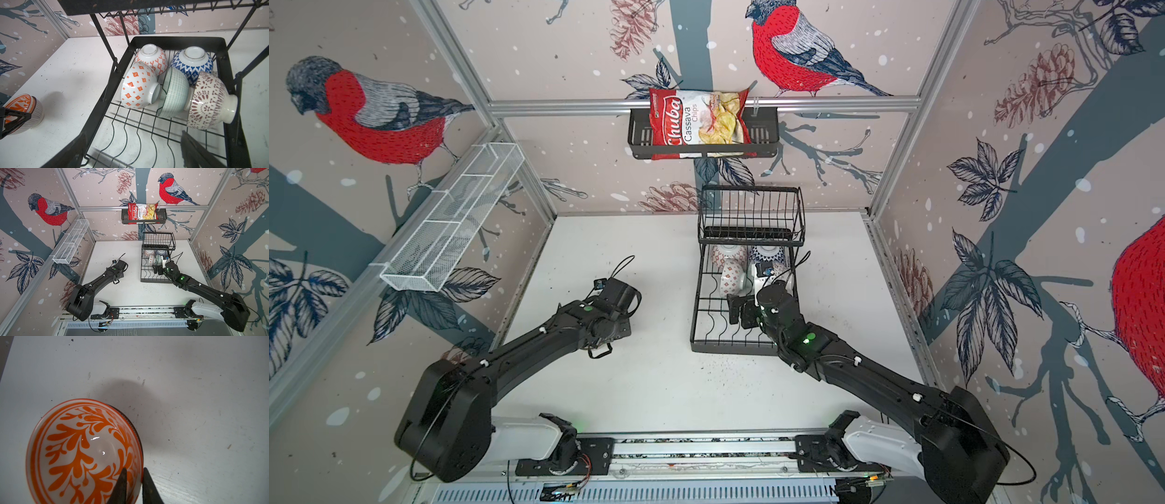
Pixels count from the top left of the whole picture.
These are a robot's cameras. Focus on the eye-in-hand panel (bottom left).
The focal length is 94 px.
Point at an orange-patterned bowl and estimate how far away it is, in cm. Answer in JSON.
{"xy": [81, 452], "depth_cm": 12.3}
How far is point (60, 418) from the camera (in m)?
0.101
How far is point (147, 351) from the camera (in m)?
0.160
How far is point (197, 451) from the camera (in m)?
0.144
